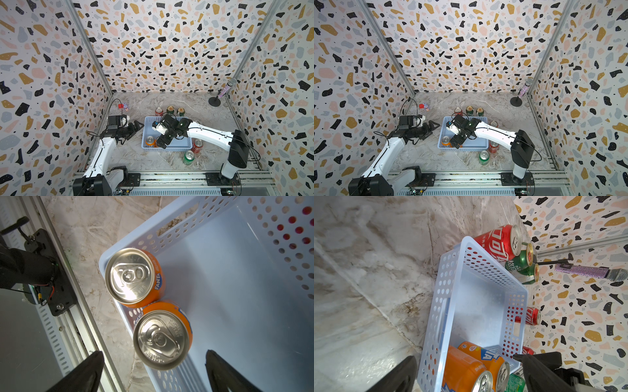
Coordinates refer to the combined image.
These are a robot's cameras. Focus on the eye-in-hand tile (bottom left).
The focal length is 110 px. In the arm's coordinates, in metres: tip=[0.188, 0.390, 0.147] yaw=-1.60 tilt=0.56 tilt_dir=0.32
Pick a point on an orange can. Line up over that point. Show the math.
Orange can: at (161, 338)
Going straight down, the gripper lands at: (157, 349)
Offset right in the image ≈ 0.004 m
Offset up in the image ≈ 0.011 m
Image right, in the arm's axes = (cos(yaw), sin(yaw)) = (cos(-1.60), sin(-1.60)) = (-0.029, -1.000)
Image up, in the arm's axes = (-sin(yaw), cos(yaw)) = (1.000, -0.029)
Move = offset right · image right + offset up · image up = 0.004 · (-0.029, -1.000) + 0.011 · (1.000, -0.029) = (0.011, -0.004) m
Goal = tip + move = (0.188, 0.390) + (0.011, -0.004) = (0.199, 0.386) m
Length of the move = √(0.011² + (-0.004)²) = 0.012 m
Lined up to begin with (within 0.02 m)? 0.012 < 0.02, so yes
